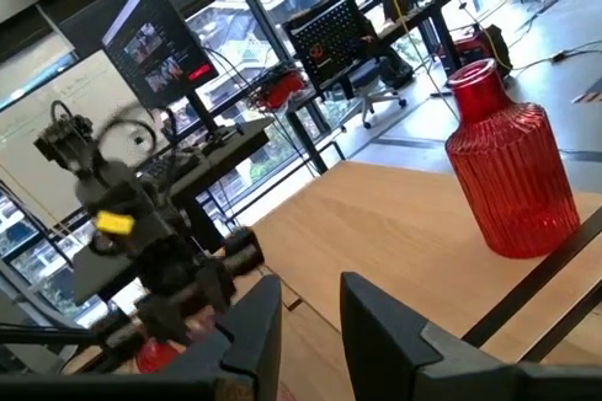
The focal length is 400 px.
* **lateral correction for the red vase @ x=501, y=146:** right
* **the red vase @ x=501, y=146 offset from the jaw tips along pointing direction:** 137 mm
